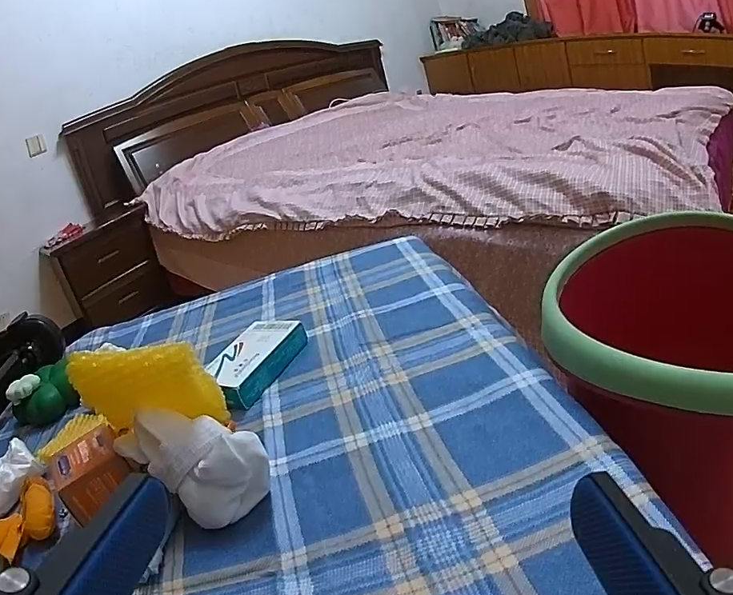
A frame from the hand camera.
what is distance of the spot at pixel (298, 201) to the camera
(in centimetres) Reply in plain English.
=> I'd say 125.0 centimetres.
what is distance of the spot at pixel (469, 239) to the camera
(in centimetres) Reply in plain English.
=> I'd say 85.5 centimetres.
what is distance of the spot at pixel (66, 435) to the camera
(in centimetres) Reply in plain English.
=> I'd say 32.2 centimetres.
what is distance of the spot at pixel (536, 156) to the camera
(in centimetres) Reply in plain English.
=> I'd say 93.6 centimetres.
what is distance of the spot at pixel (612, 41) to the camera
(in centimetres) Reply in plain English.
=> I'd say 243.2 centimetres.
